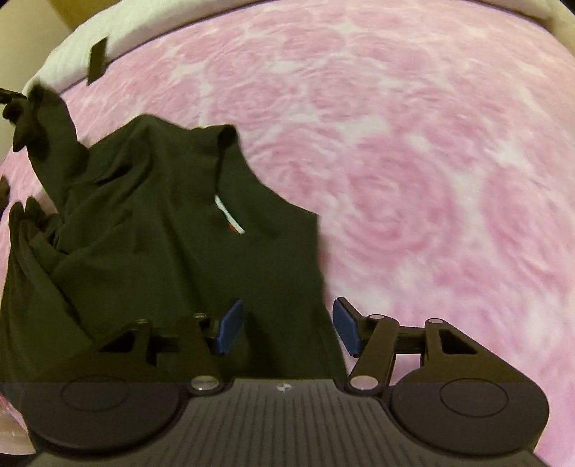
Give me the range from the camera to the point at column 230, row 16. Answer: 43.7 centimetres
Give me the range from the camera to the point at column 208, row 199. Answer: 23.6 centimetres
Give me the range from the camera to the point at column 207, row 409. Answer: 4.9 centimetres
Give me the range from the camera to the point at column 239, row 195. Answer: 22.5 centimetres
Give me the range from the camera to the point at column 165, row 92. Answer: 34.7 centimetres
